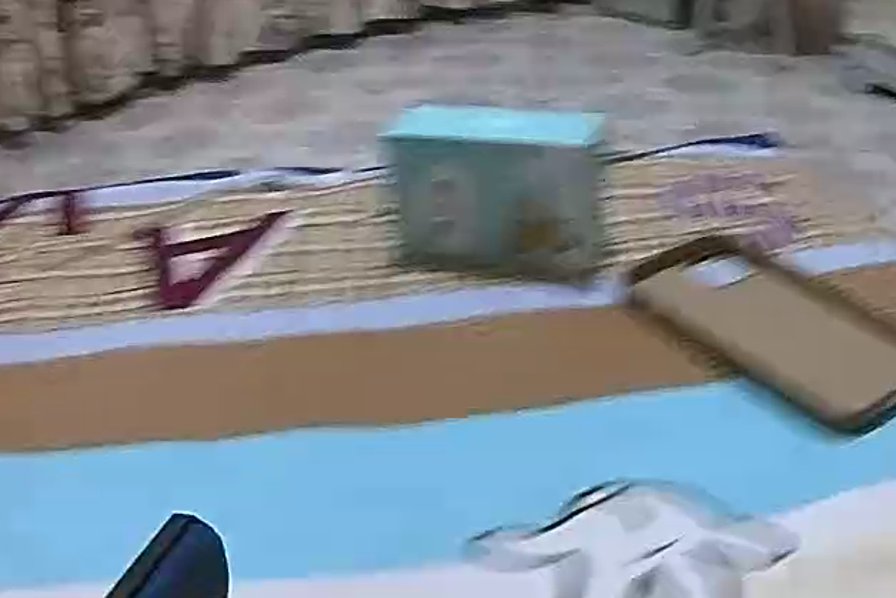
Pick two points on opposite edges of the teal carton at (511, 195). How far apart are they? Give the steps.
Actual size ≈ 11.3 cm
Opposite edges: (385, 188), (602, 200)
Size in pixels = √((602 − 385)² + (200 − 188)²) = 217 px
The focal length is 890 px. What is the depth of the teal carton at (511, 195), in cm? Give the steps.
Depth = focal length × actual size / size in pixels = 890 × 11.3 / 217 = 46.3 cm
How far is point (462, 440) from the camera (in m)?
0.331
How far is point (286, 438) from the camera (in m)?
0.328
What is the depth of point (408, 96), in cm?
223.8
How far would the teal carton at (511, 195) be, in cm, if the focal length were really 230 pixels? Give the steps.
Depth = focal length × actual size / size in pixels = 230 × 11.3 / 217 = 12.0 cm
